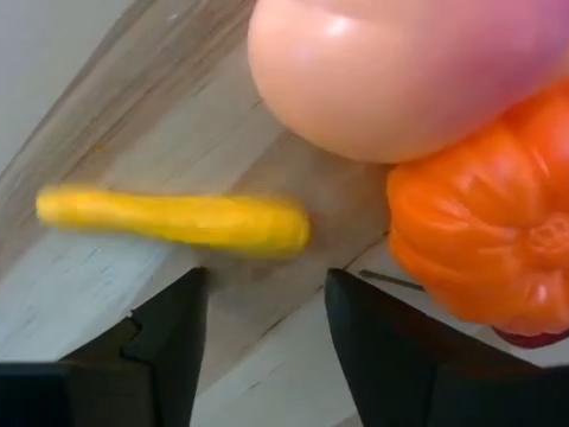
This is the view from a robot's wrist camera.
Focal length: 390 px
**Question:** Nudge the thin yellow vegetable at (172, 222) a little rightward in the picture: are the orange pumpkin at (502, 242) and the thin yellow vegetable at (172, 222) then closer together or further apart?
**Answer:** closer together

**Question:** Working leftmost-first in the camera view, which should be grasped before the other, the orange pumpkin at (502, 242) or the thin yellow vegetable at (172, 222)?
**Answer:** the thin yellow vegetable

